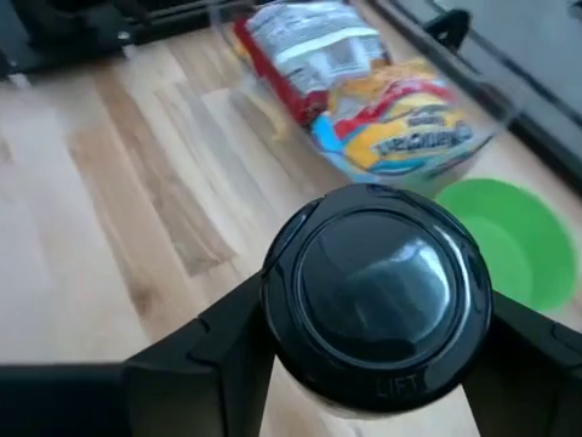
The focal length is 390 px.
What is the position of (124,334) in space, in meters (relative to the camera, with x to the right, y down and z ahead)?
(-0.118, 0.083, 0.291)

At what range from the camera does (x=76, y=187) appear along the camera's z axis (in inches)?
14.04

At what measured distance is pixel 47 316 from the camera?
298mm

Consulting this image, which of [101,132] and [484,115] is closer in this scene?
[101,132]

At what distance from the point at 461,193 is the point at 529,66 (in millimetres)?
2076

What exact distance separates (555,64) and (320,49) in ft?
7.211

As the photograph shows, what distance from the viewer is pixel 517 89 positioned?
1814mm

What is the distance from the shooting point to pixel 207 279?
31.4 cm

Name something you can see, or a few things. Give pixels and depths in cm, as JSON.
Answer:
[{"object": "black lid", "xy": [377, 291], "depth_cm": 7.3}]

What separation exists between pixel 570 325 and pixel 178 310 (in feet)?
1.021

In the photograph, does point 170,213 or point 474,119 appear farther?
point 474,119

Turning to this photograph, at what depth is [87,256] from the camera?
12.71 inches

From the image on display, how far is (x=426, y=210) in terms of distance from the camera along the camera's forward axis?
80 millimetres

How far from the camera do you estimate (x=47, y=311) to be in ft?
0.981

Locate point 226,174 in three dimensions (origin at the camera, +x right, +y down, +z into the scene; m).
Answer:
(-0.059, -0.041, 0.369)

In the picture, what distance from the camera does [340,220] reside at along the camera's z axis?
0.081 m

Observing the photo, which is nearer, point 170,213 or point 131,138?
point 170,213

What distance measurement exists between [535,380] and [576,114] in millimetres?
2186
